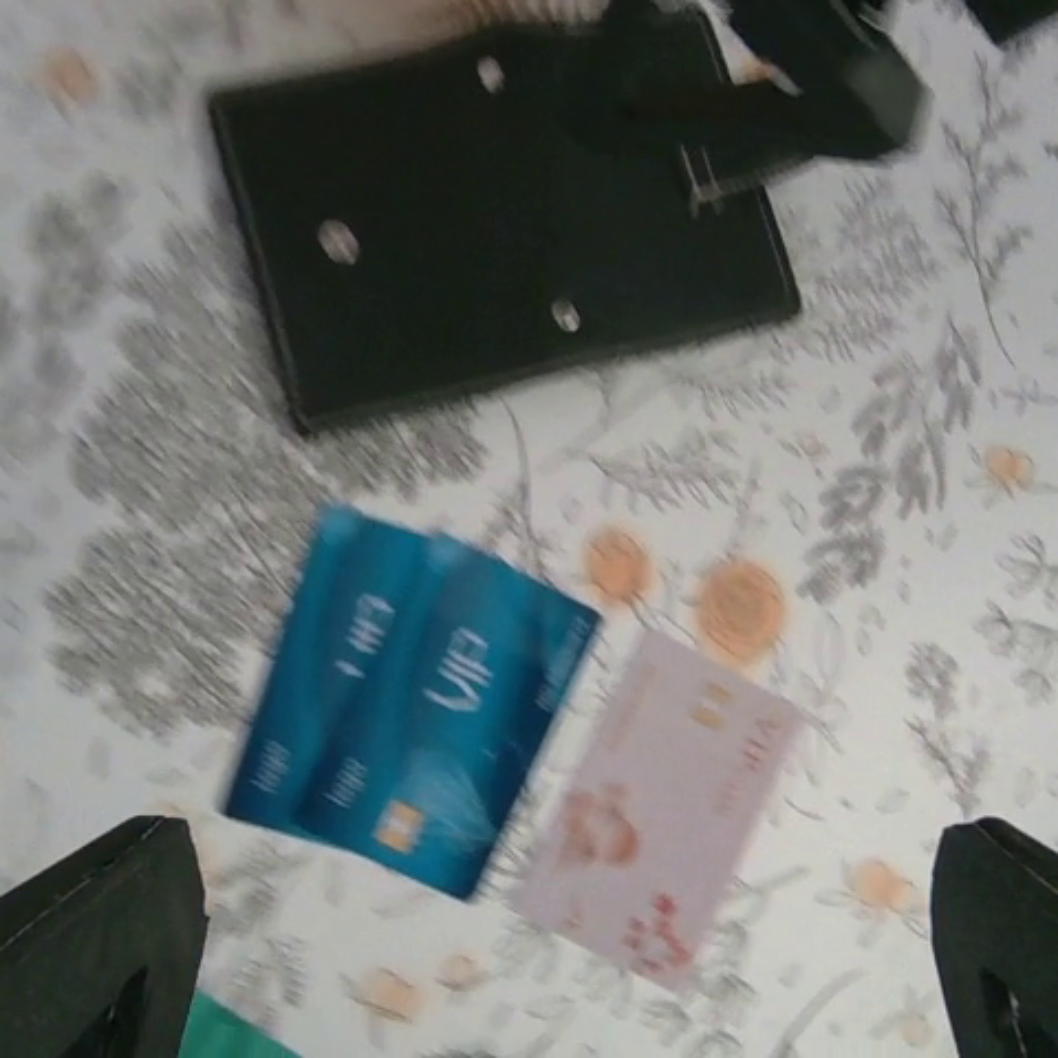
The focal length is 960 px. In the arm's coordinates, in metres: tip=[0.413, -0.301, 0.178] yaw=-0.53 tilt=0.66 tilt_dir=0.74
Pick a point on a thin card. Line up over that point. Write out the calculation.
Thin card: at (622, 887)
Going straight down, the gripper lands at: (437, 772)
Gap right in the picture ≈ 0.050 m
Gap up in the picture ≈ -0.032 m
Picture right, in the arm's axes = (cos(yaw), sin(yaw)) = (cos(-0.53), sin(-0.53)) = (0.863, -0.506)
Picture up, in the arm's axes = (-sin(yaw), cos(yaw)) = (0.506, 0.863)
Move = gap right * picture right + gap up * picture up = 0.050 * (0.863, -0.506) + (-0.032) * (0.506, 0.863) = (0.027, -0.053) m
New position = tip + move = (0.413, -0.301) + (0.027, -0.053) = (0.440, -0.354) m
Length of the move = sqrt(0.027^2 + (-0.053)^2) = 0.059 m
Lined up before moving (within 0.02 m)? 0.059 >= 0.02, so no
